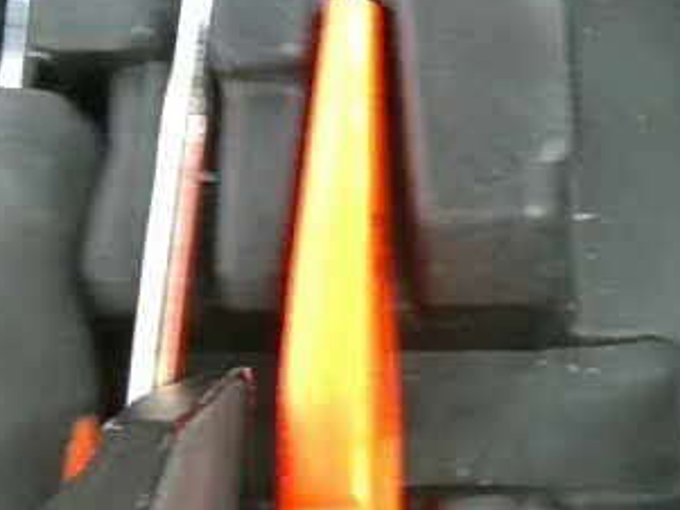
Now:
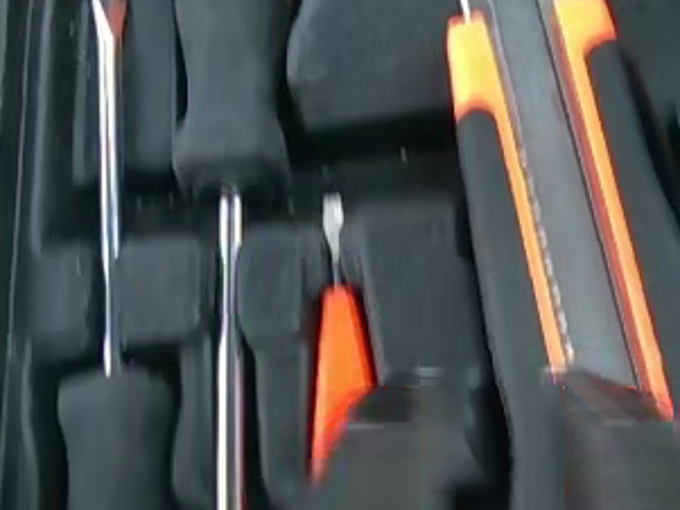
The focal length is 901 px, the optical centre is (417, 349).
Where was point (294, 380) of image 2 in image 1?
[281, 129]
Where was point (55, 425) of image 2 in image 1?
out of view
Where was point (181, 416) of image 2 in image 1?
[108, 166]
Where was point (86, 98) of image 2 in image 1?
out of view
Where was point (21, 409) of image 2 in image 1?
out of view
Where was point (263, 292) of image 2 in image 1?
out of view
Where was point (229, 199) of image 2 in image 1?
out of view
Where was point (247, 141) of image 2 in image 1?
out of view
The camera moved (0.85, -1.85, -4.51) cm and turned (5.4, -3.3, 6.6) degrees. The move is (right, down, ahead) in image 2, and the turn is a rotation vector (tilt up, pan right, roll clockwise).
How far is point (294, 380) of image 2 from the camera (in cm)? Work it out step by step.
In image 1: (281, 129)
Lens distortion: small
Without the rotation = (281, 129) rotated by (-5.4, 3.3, -6.6) degrees = (317, 232)
Disparity in y = 232 − 380 = -148 px
Pixels from centre = 232 − 349 = -117 px
Depth = (focal length × move down − pixels from centre × move ahead) / disparity = (901 × (-1.85) − (-117) × (-4.51)) / (-148) = (-1666.85 − 527.67) / (-148) = -2194.52 / (-148) = 14.8 cm
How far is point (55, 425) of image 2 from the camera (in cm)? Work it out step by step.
In image 1: out of view, so can't triangulate
Depth ≈ 15.2 cm
